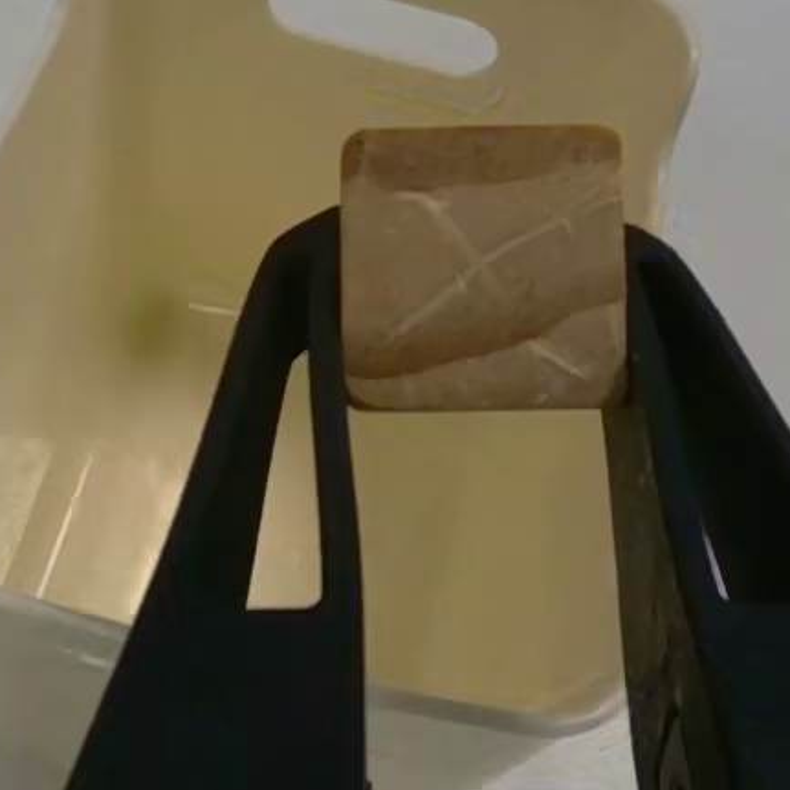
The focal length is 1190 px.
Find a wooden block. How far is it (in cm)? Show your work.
Pixel: (484, 266)
Opposite edges: (480, 128), (485, 412)
Span in the image = √((485 - 480)² + (412 - 128)²) = 284 px
True span ≈ 2.7 cm
Distance = focal length × true span / span in the image = 1190 × 2.7 / 284 = 11.3 cm
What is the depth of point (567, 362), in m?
0.107
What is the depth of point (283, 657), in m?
0.080
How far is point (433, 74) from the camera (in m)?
0.210
